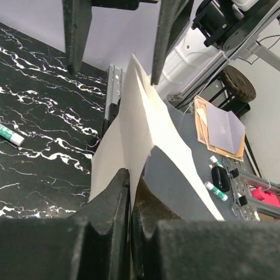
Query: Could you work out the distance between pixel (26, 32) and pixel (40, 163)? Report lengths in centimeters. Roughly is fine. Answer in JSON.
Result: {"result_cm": 44}
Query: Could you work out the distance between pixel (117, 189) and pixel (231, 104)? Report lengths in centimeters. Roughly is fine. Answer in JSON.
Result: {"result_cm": 228}
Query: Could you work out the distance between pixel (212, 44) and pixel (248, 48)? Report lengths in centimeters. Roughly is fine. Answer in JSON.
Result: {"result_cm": 38}
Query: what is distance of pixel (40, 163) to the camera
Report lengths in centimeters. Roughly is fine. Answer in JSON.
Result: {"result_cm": 52}
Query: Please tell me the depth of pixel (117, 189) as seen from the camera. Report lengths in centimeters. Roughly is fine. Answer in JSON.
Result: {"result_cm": 11}
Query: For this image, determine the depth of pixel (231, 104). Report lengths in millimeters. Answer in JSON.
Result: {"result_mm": 2213}
